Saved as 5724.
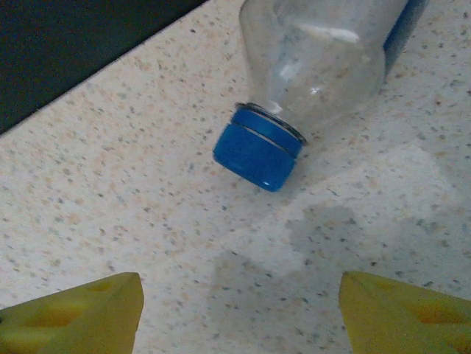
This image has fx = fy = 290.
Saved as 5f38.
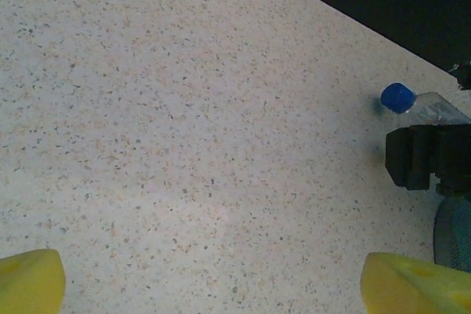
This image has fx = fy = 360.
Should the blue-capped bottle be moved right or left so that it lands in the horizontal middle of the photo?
left
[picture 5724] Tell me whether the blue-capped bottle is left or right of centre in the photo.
right
